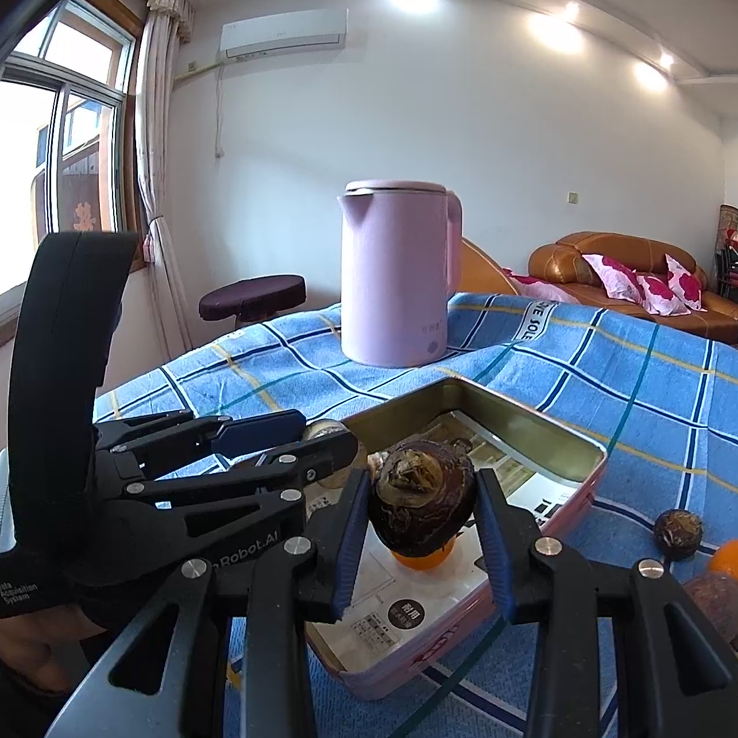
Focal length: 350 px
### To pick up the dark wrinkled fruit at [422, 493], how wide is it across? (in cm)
3.3 cm

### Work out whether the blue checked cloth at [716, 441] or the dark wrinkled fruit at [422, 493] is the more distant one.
the blue checked cloth

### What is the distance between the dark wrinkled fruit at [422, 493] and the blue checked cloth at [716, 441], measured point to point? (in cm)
32.9 cm

